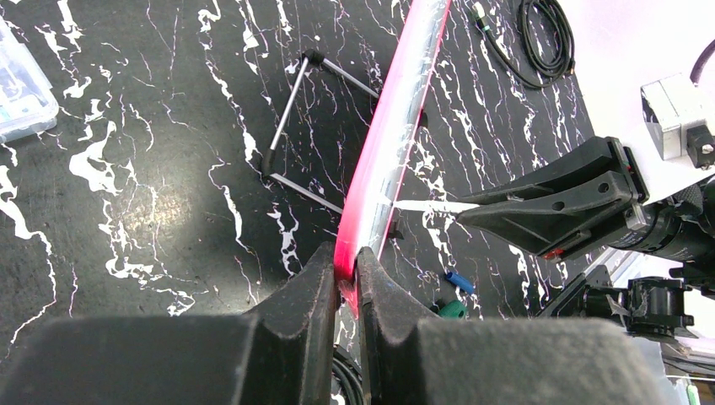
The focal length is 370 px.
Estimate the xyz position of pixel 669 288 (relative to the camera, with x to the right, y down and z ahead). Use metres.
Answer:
(0.447, 0.115, 0.505)

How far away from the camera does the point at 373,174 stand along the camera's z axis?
0.364 ft

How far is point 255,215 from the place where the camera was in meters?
0.337

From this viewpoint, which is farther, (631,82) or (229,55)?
(631,82)

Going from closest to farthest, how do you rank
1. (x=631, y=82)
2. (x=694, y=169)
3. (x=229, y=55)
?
(x=694, y=169), (x=229, y=55), (x=631, y=82)

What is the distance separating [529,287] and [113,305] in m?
0.531

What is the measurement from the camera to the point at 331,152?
392 millimetres

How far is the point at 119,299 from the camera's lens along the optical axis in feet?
0.889

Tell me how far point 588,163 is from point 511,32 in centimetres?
45.6

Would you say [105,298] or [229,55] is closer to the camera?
[105,298]

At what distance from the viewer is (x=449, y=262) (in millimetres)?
463

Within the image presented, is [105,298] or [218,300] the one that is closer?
[105,298]

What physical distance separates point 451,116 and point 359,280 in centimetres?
45.1

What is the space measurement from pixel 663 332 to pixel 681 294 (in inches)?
2.28

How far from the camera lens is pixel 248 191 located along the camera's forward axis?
0.337 meters

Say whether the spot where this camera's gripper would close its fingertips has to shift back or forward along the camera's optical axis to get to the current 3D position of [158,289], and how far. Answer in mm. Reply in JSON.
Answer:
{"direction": "forward", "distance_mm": 136}

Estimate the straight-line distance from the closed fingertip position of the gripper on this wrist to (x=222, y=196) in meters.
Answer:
0.209

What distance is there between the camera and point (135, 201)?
28.6 cm

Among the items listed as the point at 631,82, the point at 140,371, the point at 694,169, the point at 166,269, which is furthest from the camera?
the point at 631,82

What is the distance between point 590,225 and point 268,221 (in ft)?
0.891

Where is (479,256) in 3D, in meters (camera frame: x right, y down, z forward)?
(0.175, 0.068, 0.495)

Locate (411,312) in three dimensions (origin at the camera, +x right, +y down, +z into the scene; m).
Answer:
(0.013, 0.023, 0.079)

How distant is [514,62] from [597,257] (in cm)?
39.6

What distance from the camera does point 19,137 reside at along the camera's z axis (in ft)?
0.823

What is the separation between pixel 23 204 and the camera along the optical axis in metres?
0.249

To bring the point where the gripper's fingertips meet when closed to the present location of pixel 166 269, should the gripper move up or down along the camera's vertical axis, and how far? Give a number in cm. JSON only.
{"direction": "down", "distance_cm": 3.3}

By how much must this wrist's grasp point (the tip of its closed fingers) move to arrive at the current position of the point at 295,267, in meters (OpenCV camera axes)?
(-0.051, 0.041, 0.201)
